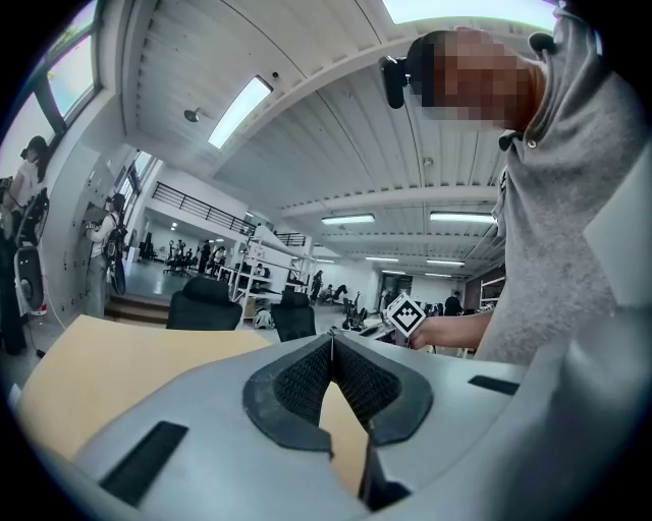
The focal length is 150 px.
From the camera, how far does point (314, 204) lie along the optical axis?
10.668 ft

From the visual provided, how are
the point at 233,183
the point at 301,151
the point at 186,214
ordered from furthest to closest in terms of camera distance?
1. the point at 186,214
2. the point at 233,183
3. the point at 301,151

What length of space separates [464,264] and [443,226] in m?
1.741

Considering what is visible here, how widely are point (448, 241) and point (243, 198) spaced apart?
506.6cm

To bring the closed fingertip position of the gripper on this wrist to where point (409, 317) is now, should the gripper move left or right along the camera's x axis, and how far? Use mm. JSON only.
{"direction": "right", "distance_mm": 170}

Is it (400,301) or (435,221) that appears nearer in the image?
(400,301)

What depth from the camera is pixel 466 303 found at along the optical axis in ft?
12.886

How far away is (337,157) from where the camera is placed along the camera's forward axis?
1.924 metres

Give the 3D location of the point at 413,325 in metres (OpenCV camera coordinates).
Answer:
(0.186, 0.144, 0.296)

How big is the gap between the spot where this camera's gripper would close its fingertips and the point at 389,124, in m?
2.030

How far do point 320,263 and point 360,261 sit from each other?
4.272 feet

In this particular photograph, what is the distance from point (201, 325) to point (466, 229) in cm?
459.2

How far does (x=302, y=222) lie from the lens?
4.148 meters

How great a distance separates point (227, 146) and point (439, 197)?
3239 mm

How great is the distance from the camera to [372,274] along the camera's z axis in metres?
4.652

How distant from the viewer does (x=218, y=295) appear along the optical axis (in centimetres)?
91.0

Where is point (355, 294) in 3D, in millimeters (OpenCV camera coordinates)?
(842, 1103, 4682)

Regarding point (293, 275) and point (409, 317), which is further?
point (293, 275)

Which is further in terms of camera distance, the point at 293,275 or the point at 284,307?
the point at 293,275

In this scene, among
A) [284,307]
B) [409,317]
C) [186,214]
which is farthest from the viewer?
[186,214]

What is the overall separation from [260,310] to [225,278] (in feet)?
10.061

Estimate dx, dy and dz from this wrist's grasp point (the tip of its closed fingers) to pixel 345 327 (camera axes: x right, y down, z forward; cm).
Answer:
(33.6, 125.9, 270.3)

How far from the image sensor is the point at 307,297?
1.633 m

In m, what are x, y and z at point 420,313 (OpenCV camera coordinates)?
(0.204, 0.122, 0.301)

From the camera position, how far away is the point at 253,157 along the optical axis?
207.5cm

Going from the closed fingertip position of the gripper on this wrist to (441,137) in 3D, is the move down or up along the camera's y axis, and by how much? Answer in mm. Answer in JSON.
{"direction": "up", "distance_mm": 1422}

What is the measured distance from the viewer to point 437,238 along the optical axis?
3.417 m
